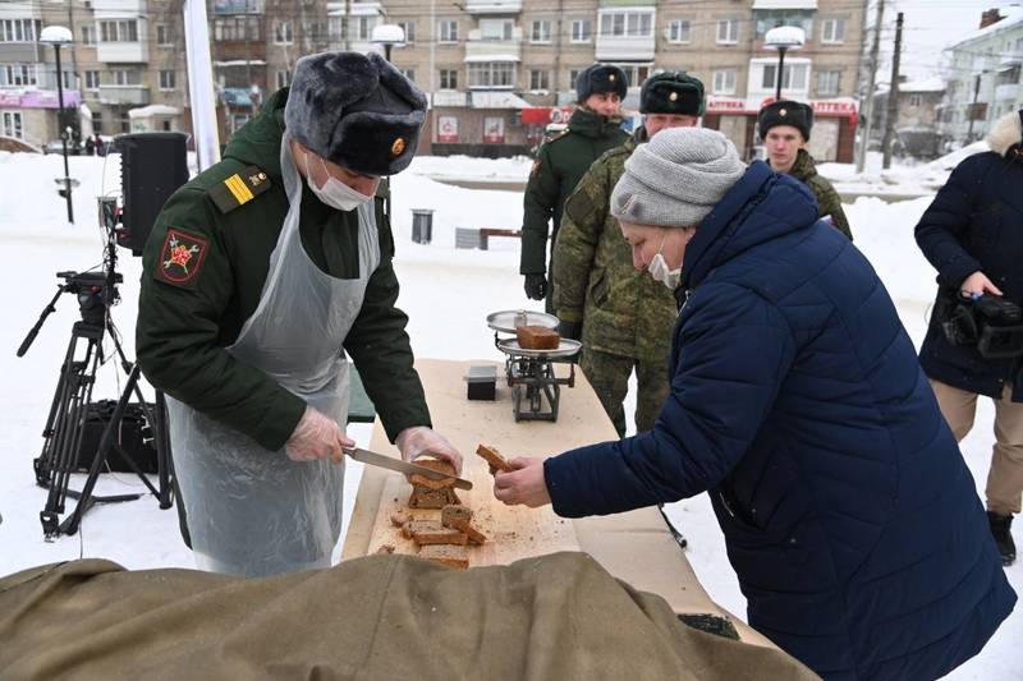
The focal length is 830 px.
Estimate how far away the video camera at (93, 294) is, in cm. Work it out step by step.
Edge pixels: (57, 276), (122, 276)
Actual span ≈ 31.2 cm
Apparent span = 122 - 57 = 65 px
Distance = focal length · actual span / apparent span = 830 · 31.2 / 65 = 398.4 cm
